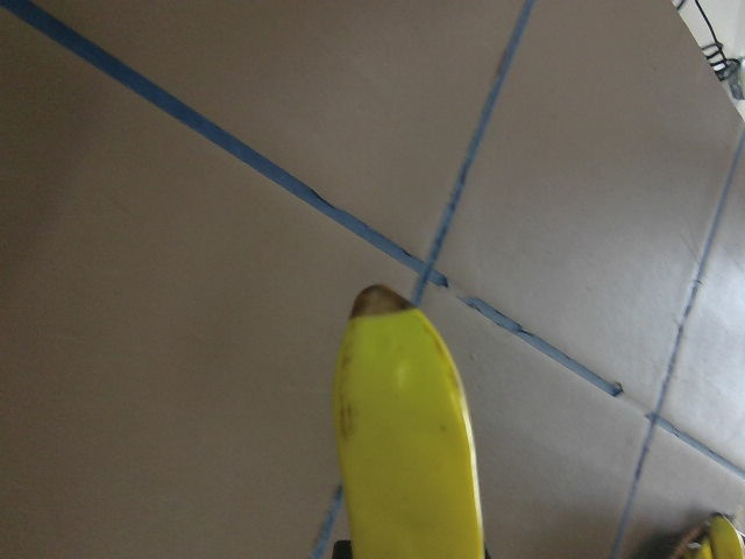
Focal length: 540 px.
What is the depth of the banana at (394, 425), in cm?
14.1
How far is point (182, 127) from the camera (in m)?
0.312
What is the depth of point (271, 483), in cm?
37.3
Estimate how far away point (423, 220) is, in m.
0.423
